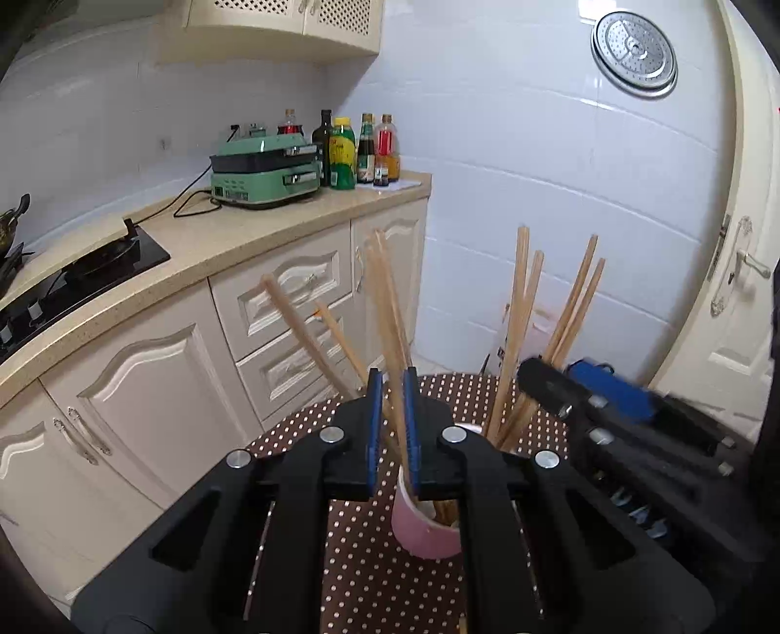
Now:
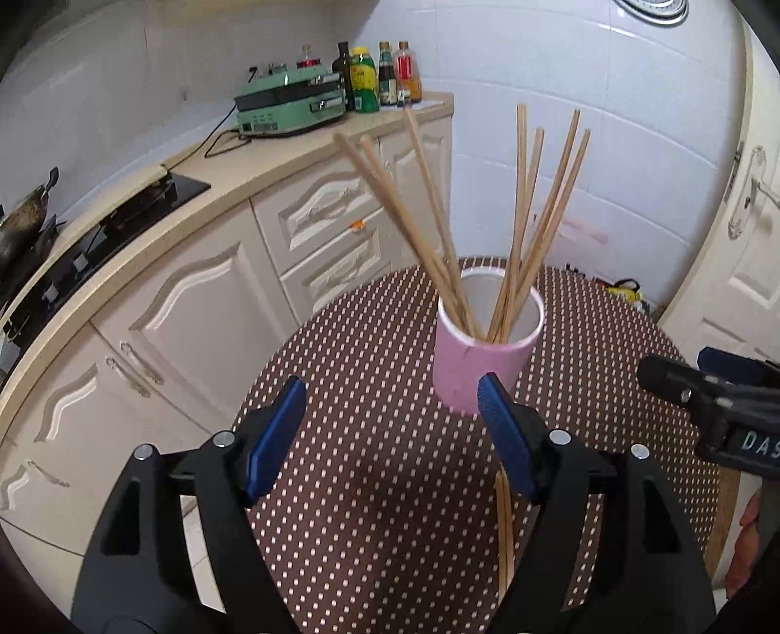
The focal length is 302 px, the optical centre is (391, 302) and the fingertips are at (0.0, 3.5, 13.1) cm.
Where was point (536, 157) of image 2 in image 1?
[534, 278]
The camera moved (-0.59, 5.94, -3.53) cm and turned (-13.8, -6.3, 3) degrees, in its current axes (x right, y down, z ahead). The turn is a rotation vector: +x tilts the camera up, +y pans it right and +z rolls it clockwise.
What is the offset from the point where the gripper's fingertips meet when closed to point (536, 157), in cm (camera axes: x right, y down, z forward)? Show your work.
Same point in image 1: (534, 278)
Lens distortion: too large to triangulate
Estimated depth ≈ 20.5 cm
Right of the camera ≈ 11.8 cm
Down from the camera ≈ -11.9 cm
From the fingertips = (right, down, depth) - fingertips = (11.8, -11.9, 20.5) - (0.0, 3.5, 13.1) = (11.8, -15.4, 7.4) cm
Would the fingertips close on that exact spot? no
